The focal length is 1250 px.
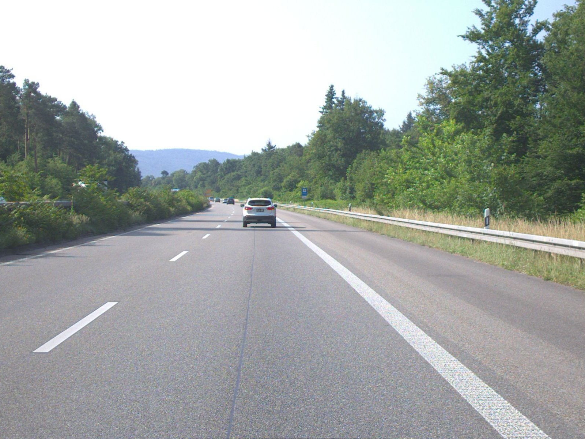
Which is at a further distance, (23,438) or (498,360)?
(498,360)

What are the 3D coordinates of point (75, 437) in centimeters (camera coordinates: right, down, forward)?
(-141, 140, 812)

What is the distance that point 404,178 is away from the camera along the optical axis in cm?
7100

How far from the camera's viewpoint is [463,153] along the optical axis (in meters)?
65.0

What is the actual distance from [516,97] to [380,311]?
60.6m

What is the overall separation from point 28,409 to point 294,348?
4.21 meters

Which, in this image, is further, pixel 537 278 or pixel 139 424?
pixel 537 278

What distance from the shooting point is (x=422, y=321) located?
16104 millimetres

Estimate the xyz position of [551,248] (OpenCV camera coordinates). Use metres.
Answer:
(5.41, 0.61, 26.17)

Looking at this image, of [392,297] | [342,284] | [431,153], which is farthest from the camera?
[431,153]

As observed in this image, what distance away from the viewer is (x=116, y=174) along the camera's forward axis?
2392 inches

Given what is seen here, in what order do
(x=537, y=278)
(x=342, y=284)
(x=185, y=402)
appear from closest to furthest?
(x=185, y=402)
(x=342, y=284)
(x=537, y=278)

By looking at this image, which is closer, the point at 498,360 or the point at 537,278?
the point at 498,360

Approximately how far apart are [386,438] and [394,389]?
2.08 meters

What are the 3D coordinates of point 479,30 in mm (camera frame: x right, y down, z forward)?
(11911, -11975, 79789)

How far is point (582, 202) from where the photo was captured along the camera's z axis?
233 ft

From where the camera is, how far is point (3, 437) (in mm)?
8028

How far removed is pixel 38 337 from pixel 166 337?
1.42 meters

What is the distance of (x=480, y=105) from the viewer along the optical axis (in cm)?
7813

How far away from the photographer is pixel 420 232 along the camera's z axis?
4732cm

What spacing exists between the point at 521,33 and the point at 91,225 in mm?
38589

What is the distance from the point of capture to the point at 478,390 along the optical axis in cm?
1031

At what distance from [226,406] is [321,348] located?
376 cm
